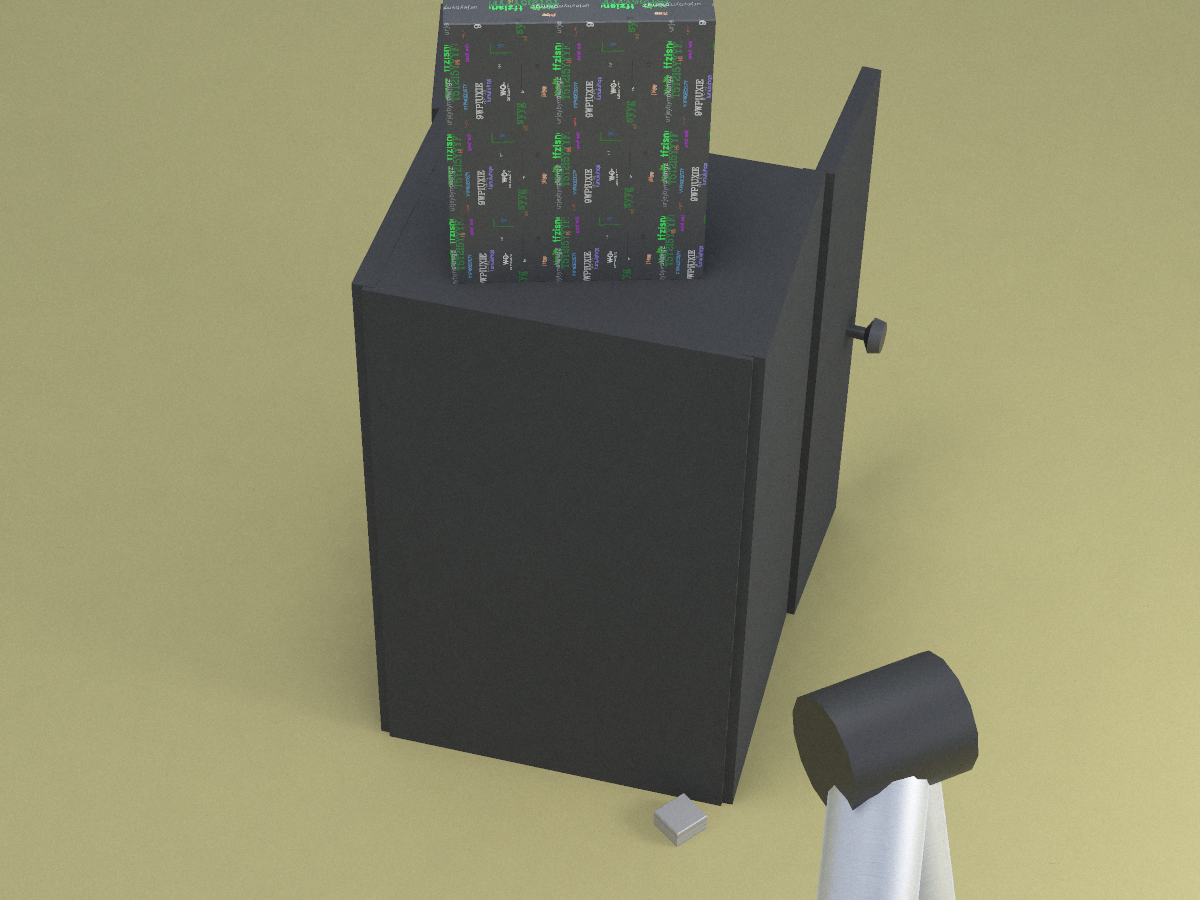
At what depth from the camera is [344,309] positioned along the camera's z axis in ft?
7.79

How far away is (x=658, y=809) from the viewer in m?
1.96

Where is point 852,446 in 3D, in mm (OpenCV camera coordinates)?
(212, -3, 2258)

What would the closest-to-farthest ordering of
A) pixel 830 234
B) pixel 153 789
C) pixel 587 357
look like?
pixel 587 357 → pixel 830 234 → pixel 153 789

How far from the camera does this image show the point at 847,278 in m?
1.97

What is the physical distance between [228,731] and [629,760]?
30.7cm

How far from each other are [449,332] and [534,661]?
305mm

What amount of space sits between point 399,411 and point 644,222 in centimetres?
21.9

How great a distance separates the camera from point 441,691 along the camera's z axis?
77.68 inches

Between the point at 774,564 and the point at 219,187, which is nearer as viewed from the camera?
the point at 774,564

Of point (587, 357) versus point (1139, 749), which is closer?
point (587, 357)

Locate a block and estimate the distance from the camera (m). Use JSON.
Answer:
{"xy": [680, 820], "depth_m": 1.951}

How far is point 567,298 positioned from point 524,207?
69 mm

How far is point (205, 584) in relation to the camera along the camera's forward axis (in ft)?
7.00

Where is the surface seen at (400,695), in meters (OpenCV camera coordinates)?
(-0.147, 0.181, 1.988)

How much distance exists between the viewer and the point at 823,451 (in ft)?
6.76

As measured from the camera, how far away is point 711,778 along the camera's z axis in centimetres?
196.2

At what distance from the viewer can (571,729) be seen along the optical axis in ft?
6.45
